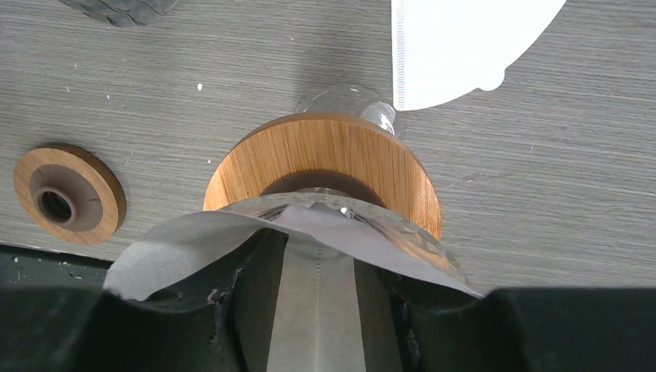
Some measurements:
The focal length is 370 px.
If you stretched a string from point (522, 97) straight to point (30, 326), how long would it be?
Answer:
About 29 centimetres.
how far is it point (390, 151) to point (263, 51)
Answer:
Approximately 17 centimetres.
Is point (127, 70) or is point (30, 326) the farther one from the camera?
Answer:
Point (127, 70) is the more distant one.
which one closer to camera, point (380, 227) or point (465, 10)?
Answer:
Pretty sure it's point (380, 227).
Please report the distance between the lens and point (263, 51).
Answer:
Estimated at 27 centimetres.
